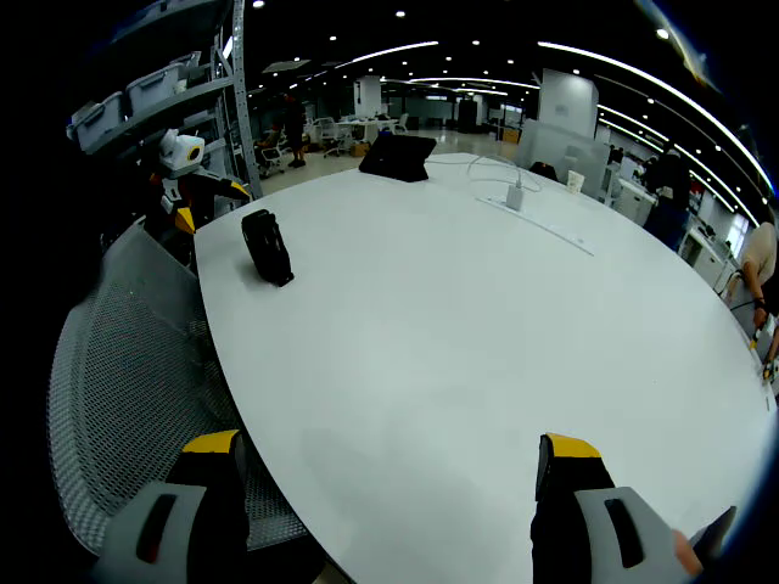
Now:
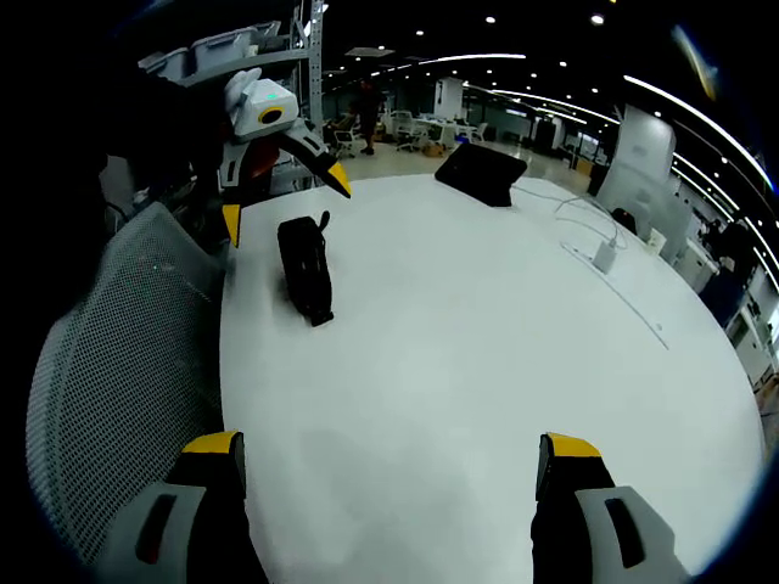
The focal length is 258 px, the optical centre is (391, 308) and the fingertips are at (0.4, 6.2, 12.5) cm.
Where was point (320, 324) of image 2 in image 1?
[285, 284]
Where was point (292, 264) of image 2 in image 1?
[257, 242]
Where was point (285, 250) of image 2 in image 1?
[249, 235]
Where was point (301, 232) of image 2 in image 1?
[259, 221]
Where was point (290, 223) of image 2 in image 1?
[249, 216]
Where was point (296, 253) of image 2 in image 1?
[259, 233]
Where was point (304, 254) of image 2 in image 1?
[266, 232]
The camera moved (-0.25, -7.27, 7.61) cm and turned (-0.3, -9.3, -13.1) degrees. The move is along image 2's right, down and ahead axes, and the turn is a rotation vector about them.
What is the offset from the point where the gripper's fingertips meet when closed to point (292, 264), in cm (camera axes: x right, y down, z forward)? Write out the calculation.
In image 1: (257, 242)
Lens distortion: too large to triangulate
Depth by eye ≈ 24.9 cm
Right of the camera ≈ -10.2 cm
Down from the camera ≈ -4.5 cm
From the fingertips = (right, down, depth) − fingertips = (-10.2, -4.5, 24.9) − (0.4, 6.2, 12.5) = (-10.6, -10.7, 12.4) cm
Would closing now pinch that exact spot? no
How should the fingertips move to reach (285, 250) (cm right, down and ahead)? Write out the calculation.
In image 1: (249, 235)
Lens distortion: too large to triangulate
Depth by eye ≈ 24.8 cm
Right of the camera ≈ -11.1 cm
Down from the camera ≈ -6.1 cm
From the fingertips = (right, down, depth) − fingertips = (-11.1, -6.1, 24.8) − (0.4, 6.2, 12.5) = (-11.5, -12.3, 12.3) cm
Would closing now pinch that exact spot? no
